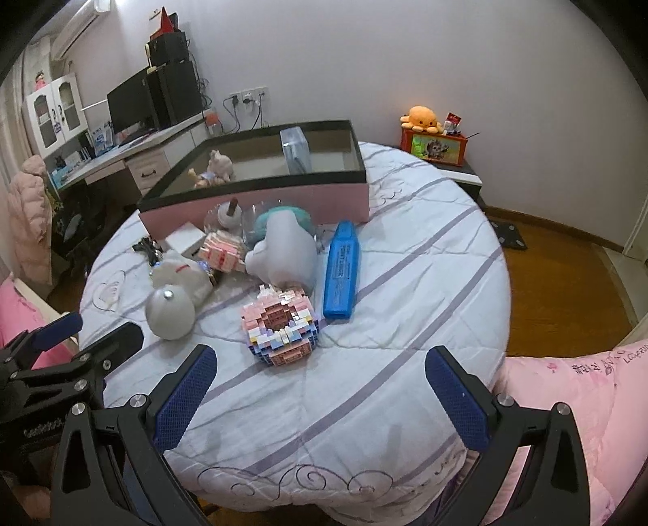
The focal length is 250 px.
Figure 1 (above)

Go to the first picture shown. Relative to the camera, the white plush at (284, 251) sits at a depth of 18.0 centimetres.
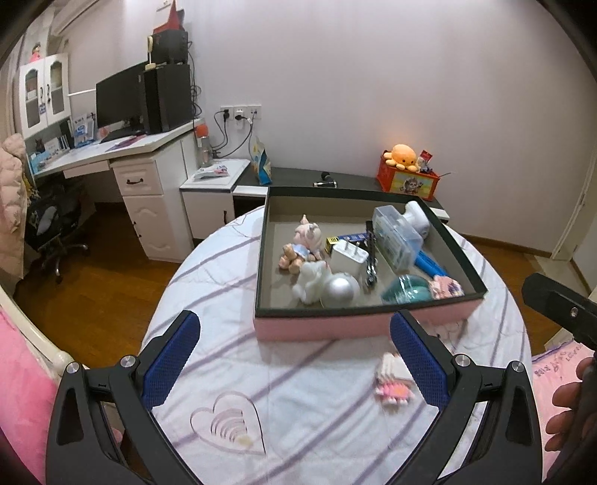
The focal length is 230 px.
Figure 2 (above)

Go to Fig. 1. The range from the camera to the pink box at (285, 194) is 23.6 centimetres.
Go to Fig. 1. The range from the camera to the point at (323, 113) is 116.0 centimetres.
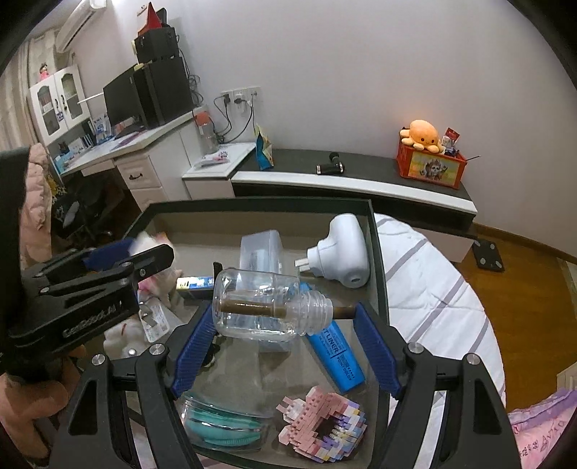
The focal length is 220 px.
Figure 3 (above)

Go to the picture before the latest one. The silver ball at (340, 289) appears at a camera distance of 22.7 centimetres.
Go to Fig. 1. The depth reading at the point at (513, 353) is 78.1 centimetres.
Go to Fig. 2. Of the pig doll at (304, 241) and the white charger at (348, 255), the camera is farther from the pig doll.
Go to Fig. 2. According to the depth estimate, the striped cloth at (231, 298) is 26.1 centimetres from the camera.
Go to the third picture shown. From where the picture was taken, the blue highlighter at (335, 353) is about 15.3 centimetres away.
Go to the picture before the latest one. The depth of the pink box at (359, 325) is 20.9 centimetres.
